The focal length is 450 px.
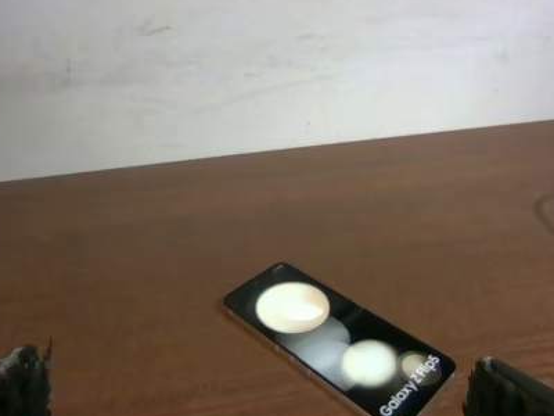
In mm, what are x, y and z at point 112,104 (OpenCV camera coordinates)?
(-210, -132, 573)

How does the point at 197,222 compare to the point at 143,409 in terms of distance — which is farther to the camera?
the point at 197,222

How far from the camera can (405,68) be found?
0.603m

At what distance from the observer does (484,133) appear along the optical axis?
2.108 ft

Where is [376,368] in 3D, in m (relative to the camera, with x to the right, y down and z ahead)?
(0.065, 0.105, 0.294)

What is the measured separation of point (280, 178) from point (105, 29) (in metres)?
0.272

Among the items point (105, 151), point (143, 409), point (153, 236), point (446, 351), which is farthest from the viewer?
point (105, 151)

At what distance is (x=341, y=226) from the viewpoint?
18.00 inches

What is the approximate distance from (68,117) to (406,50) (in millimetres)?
445

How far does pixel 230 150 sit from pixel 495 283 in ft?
1.246

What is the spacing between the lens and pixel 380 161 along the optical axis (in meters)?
0.582

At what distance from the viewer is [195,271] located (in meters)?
0.406

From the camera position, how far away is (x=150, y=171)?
1.971 feet

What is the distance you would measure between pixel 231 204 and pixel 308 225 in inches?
3.84

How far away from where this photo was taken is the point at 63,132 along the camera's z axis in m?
0.581

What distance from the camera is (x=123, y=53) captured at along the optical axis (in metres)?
0.546

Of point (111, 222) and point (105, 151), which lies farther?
point (105, 151)

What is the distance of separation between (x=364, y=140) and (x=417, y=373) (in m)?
0.411

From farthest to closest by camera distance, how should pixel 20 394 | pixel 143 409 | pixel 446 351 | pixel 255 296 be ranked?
pixel 255 296, pixel 446 351, pixel 143 409, pixel 20 394

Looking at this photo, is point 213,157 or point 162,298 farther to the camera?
point 213,157

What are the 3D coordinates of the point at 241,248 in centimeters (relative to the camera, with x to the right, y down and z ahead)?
(-3.4, 4.0, 43.3)

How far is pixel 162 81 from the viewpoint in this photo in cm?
56.8

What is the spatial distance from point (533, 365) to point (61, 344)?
33.6 centimetres
